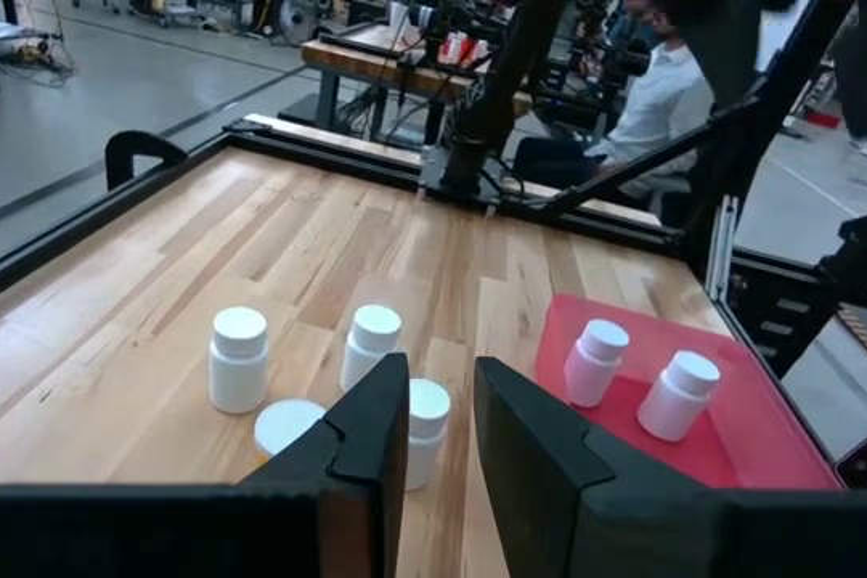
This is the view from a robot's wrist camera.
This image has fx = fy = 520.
The approach depth from the fingertips to the carried bottle at pixel [594, 358] is about 29.3 cm.
Only counting the approach direction, the white bottle at pixel [676, 400] is forward of the fingertip plane by 27.0 cm.
With respect to the fingers, the carried bottle at pixel [594, 358] is located on the right.
Lining up the fingers on the white bottle at pixel [676, 400] means moving them 21.4 cm right and 17.0 cm down.
